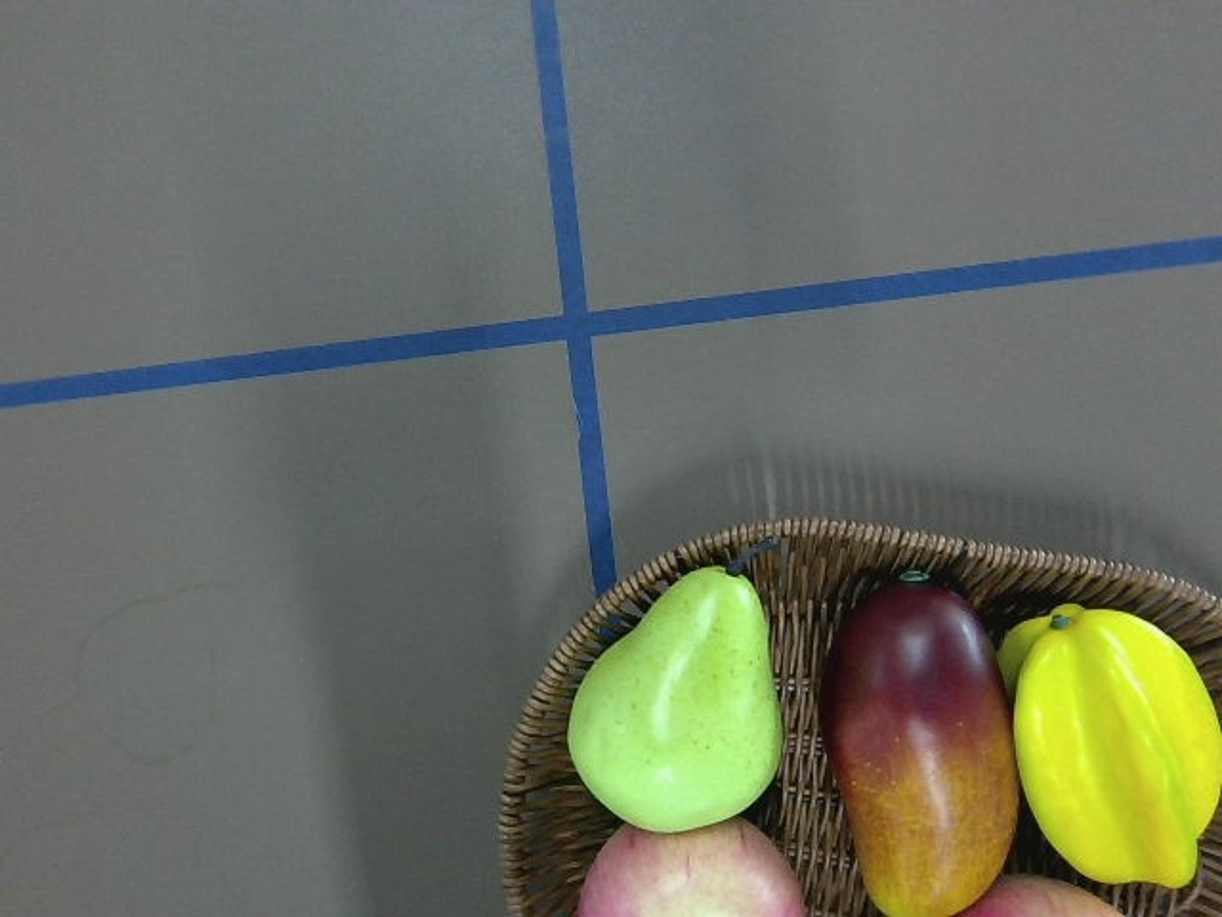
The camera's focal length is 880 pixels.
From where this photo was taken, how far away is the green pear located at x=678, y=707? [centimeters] Approximately 29.2 cm.
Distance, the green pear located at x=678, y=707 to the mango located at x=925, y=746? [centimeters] Approximately 8.4 cm.
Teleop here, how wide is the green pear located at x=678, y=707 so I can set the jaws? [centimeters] Approximately 6.8 cm.
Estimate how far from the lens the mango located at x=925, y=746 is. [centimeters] Approximately 29.5 cm.
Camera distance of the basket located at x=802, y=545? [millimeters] Approximately 324 mm.
